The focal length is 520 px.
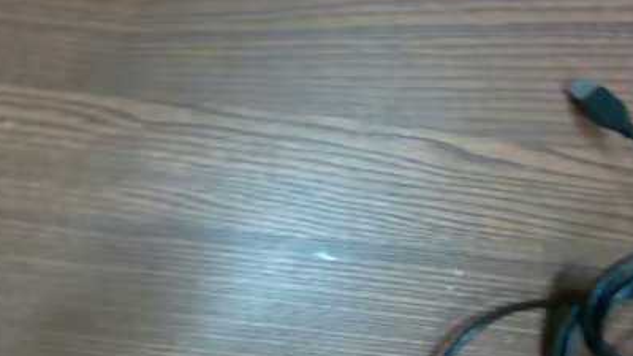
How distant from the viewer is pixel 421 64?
339 mm

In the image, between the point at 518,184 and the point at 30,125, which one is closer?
the point at 30,125

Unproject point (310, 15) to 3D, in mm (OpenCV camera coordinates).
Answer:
(-5, -100, 330)

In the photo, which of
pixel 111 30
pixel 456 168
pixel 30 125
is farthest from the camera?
pixel 456 168

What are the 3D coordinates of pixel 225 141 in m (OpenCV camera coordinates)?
(-0.054, -0.021, 0.300)

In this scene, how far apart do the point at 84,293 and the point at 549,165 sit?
29.0 cm

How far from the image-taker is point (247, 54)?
31.5cm

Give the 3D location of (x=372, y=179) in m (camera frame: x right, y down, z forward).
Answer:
(0.032, 0.001, 0.315)

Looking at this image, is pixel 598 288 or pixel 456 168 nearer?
pixel 598 288

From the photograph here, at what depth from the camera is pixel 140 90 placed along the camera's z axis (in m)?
0.295

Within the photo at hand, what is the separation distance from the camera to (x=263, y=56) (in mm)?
317

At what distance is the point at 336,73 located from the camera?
0.325 metres

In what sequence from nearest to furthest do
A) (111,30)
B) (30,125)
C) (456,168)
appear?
1. (30,125)
2. (111,30)
3. (456,168)

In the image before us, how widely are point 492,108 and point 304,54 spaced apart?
12.3cm

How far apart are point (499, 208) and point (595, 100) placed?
9.0 centimetres

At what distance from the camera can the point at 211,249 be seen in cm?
28.4

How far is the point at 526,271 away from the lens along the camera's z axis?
1.064ft

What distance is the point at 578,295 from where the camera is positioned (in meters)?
0.329

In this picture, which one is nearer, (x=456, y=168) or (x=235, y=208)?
(x=235, y=208)

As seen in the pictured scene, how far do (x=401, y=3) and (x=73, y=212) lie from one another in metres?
0.239

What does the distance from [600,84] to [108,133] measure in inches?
12.26

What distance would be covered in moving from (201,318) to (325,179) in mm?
108

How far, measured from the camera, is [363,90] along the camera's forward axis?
0.326 m
